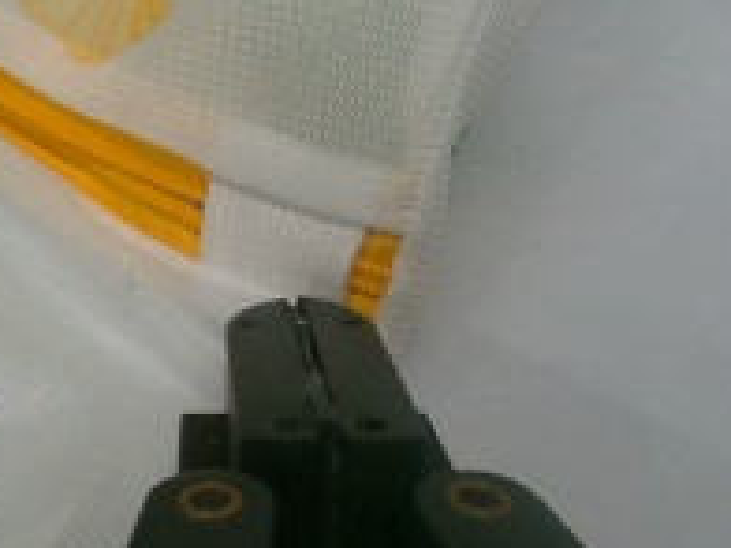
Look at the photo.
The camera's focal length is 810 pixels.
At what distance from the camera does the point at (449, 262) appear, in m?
From the viewpoint of this photo, the point at (449, 262) is 0.117 metres away.
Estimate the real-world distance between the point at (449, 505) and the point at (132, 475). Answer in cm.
Measured in 3D, the distance from the point at (449, 505) to the point at (132, 475) is 4.9 centimetres.
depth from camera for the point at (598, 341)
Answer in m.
The distance from the camera to the point at (598, 341) is 0.111 metres.
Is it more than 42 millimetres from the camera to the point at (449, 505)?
yes
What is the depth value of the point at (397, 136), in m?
The camera is separated from the point at (397, 136) by 0.103 metres.
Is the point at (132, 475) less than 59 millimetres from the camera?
no
